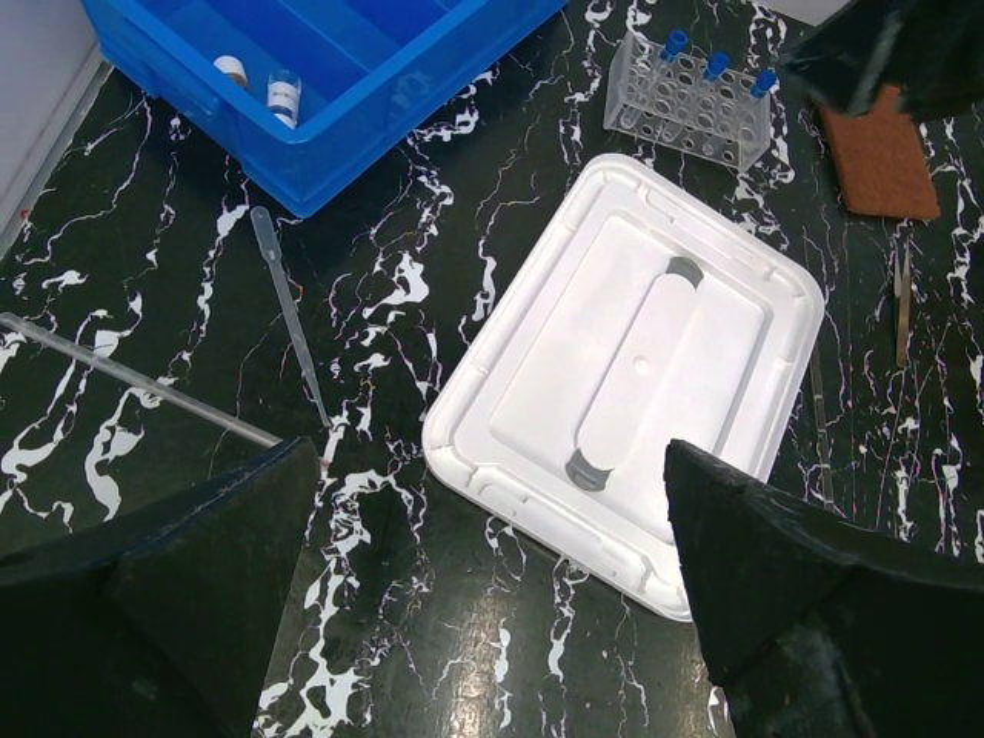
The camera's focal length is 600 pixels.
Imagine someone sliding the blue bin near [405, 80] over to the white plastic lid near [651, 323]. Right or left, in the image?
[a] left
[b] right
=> [b] right
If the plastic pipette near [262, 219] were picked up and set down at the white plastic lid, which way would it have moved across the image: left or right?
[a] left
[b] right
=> [b] right
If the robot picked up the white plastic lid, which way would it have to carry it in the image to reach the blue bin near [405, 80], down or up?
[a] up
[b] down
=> [a] up
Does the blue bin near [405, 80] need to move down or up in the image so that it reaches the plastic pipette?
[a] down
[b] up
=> [a] down
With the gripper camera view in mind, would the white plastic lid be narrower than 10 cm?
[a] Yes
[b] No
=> [b] No
